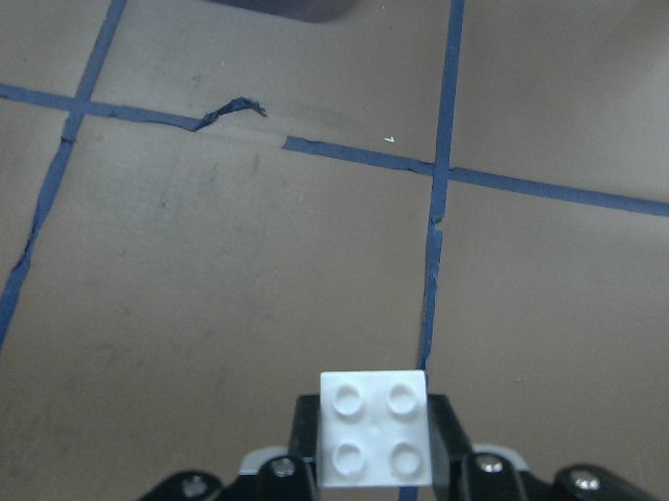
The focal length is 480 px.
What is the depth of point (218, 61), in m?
0.33
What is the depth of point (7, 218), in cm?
28.9
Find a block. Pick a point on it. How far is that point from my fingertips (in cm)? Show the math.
Where the fingertips would meet: at (373, 428), depth ≈ 16.0 cm
Block: at (374, 438), depth ≈ 13.6 cm
Forward = object depth - fingertip depth = 13.6 - 16.0 = -2.4 cm
Right of the fingertips ≈ -0.1 cm
Down from the fingertips ≈ -0.6 cm
Straight-line distance = √(forward² + right² + down²) = √((-2.4)² + (-0.1)² + (-0.6)²) = 2.5 cm
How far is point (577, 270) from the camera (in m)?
0.30
